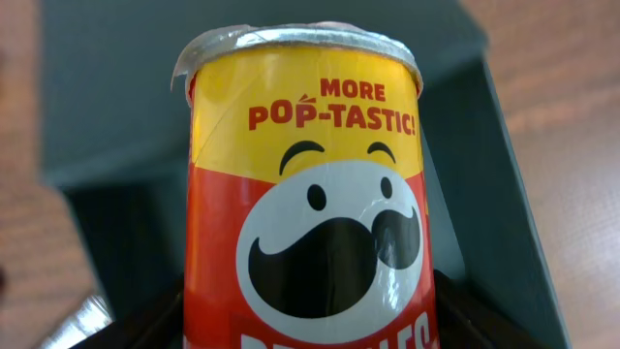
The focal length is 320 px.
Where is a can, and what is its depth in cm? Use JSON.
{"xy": [308, 267], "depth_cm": 5.8}
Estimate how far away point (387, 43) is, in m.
0.068
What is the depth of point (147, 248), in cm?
17.8
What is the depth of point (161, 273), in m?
0.185
